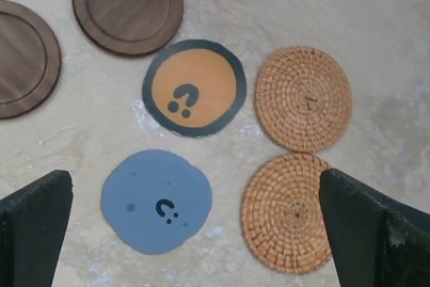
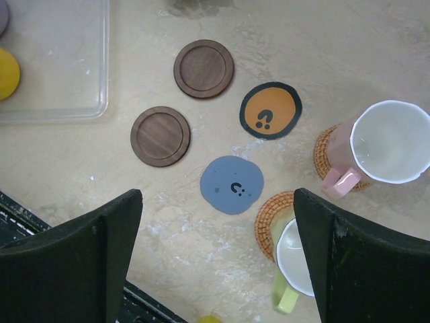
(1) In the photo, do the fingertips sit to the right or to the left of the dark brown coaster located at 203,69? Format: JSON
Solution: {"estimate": "right"}
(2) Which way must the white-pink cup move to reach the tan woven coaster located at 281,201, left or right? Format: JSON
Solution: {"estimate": "left"}
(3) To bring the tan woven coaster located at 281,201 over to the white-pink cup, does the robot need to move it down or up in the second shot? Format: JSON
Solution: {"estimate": "up"}
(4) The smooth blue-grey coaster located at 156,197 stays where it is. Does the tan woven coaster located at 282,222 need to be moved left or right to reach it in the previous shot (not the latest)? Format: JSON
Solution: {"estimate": "left"}
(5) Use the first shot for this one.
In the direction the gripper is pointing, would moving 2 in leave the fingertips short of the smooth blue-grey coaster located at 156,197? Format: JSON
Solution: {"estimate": true}
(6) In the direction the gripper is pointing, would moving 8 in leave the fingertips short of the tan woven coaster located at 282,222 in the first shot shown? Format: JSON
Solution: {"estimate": false}
